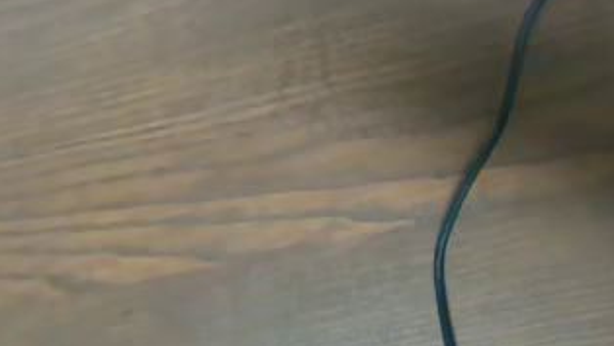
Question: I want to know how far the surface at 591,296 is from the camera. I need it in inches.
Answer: 11.6 inches

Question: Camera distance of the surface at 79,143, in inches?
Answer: 14.9 inches

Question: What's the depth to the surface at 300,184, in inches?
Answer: 13.4 inches

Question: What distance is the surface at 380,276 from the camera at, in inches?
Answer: 12.5 inches

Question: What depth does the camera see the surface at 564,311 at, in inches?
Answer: 11.7 inches

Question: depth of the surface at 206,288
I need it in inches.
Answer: 13.2 inches

